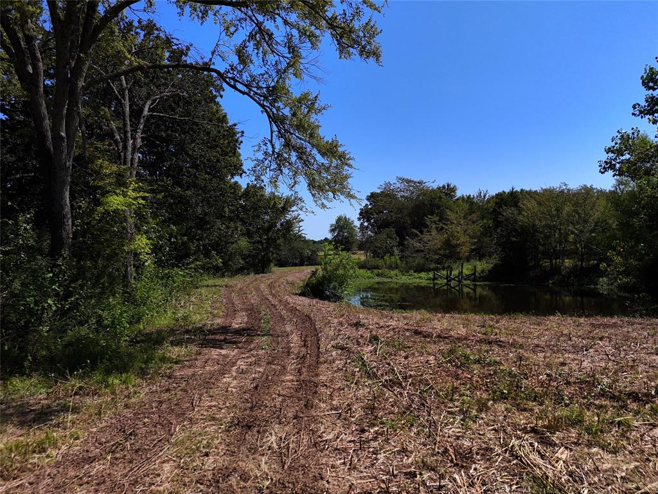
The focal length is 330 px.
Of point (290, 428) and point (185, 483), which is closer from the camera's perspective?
point (185, 483)

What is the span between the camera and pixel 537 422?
3002mm

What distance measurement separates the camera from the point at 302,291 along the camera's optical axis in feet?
52.6

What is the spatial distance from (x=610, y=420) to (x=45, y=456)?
488 cm

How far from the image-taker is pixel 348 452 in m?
2.75

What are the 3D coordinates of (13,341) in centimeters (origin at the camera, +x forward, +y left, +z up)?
(442, 423, -127)

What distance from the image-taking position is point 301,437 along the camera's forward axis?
2.96 m

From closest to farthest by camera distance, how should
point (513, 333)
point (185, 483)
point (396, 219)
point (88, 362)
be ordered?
point (185, 483)
point (88, 362)
point (513, 333)
point (396, 219)

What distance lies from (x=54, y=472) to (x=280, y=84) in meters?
7.15

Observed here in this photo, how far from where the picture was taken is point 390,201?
5591 cm

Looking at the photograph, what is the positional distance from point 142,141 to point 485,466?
17.9 m

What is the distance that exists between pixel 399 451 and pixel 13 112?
55.5ft

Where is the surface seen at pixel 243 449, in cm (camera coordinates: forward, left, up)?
(277, 72, -170)

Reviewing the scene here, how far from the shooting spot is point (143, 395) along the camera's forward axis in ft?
12.8

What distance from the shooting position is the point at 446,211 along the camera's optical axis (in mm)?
41562

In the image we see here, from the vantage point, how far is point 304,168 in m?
8.06

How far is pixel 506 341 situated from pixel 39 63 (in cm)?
929

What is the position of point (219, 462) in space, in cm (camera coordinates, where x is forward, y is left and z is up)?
(259, 86, -169)

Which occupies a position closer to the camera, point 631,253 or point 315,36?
point 315,36

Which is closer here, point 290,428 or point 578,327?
point 290,428

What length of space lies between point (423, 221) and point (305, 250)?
17971 millimetres

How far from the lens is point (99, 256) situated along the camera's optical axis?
20.5ft

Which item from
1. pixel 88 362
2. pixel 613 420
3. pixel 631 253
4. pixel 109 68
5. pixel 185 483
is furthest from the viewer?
pixel 631 253
